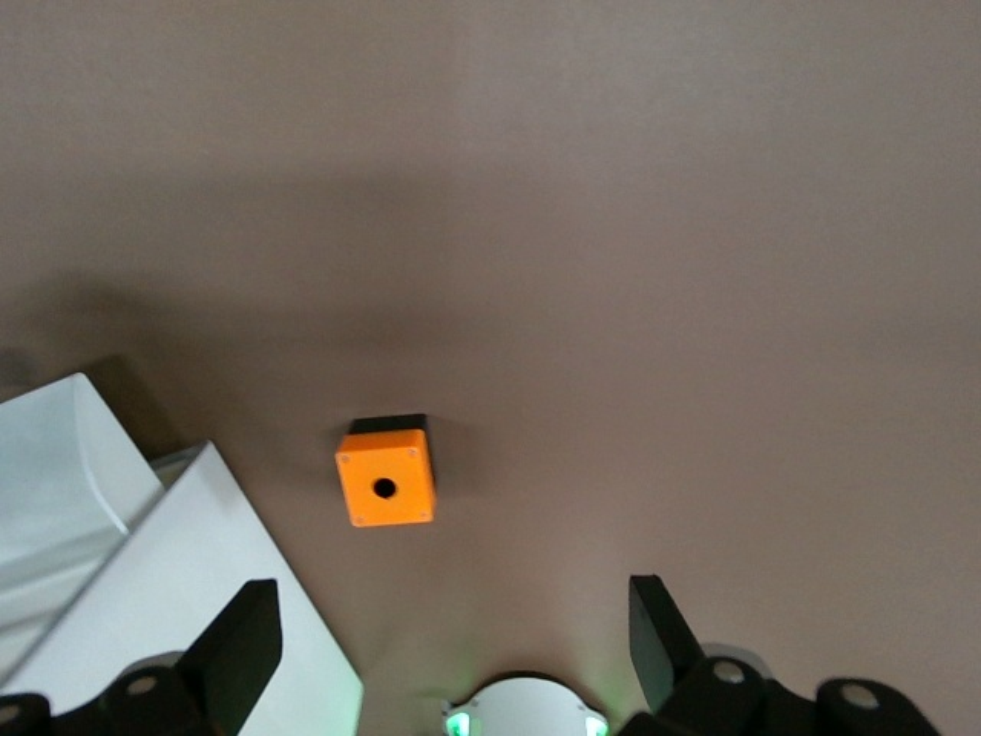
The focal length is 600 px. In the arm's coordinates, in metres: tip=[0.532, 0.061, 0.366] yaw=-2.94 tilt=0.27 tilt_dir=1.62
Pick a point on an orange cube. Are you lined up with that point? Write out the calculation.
Orange cube: pixel (385, 477)
Going straight down, the gripper lands at: (494, 277)
Gap right in the picture ≈ -0.098 m
Gap up in the picture ≈ -0.171 m
Picture right, in the arm's axes = (cos(yaw), sin(yaw)) = (cos(-2.94), sin(-2.94)) = (-0.980, -0.200)
Picture up, in the arm's axes = (-sin(yaw), cos(yaw)) = (0.200, -0.980)
Move = gap right × picture right + gap up × picture up = -0.098 × (-0.980, -0.200) + (-0.171) × (0.200, -0.980) = (0.062, 0.187) m
New position = tip + move = (0.532, 0.061) + (0.062, 0.187) = (0.594, 0.248) m
Distance to move = √(0.062² + 0.187²) = 0.197 m
Lined up (within 0.02 m)? 0.197 ≥ 0.02, so no
